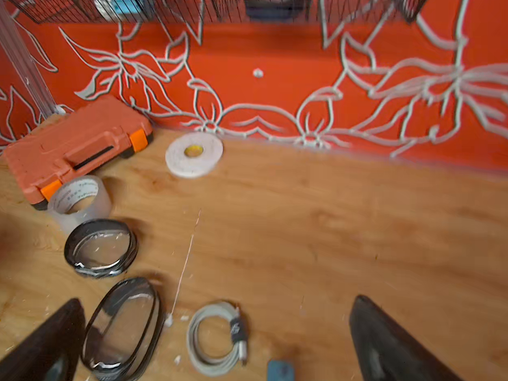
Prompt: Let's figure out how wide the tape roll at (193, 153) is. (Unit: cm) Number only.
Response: 12.2

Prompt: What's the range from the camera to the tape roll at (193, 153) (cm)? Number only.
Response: 59.2

